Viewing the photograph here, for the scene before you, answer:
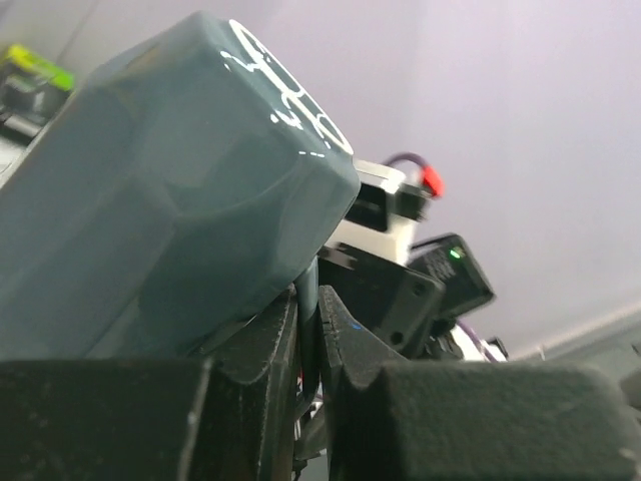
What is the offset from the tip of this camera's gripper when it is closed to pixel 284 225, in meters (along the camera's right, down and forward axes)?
(-0.005, -0.022, -0.052)

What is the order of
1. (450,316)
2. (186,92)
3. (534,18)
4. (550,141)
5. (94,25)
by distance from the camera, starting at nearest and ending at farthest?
(186,92)
(450,316)
(534,18)
(550,141)
(94,25)

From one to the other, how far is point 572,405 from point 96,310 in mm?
101

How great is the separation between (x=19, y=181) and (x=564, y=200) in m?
0.776

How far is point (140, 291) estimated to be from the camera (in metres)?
0.097

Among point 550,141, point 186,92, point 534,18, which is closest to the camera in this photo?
point 186,92

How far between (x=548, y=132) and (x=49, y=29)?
0.884 metres

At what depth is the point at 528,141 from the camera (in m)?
0.654

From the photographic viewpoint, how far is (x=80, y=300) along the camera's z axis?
0.098m

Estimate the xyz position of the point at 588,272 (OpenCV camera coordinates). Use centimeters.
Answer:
(50.7, 5.1, 71.4)

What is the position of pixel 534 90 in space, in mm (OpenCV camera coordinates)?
(356, -246, 624)

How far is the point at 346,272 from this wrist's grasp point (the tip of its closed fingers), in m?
0.125

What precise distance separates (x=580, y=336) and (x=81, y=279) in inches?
35.33

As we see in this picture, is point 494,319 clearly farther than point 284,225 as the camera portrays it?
Yes

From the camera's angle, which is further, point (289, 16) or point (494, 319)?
point (494, 319)

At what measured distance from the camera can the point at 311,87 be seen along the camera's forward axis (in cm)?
69.2

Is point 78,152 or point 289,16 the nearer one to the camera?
point 78,152

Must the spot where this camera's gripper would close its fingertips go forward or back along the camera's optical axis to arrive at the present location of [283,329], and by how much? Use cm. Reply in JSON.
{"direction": "back", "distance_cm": 5.2}

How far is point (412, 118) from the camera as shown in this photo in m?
0.677

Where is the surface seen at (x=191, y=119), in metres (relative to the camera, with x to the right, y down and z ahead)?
(-0.027, -0.028, 0.088)

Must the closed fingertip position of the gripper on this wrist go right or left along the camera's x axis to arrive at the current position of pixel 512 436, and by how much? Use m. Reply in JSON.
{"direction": "right", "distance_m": 0.017}

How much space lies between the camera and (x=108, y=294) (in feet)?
0.319

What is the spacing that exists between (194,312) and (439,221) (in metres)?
0.691

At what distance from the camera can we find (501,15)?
596 mm

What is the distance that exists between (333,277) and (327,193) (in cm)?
17.9

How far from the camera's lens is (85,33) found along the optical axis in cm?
74.3

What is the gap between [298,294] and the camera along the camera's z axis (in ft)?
0.387
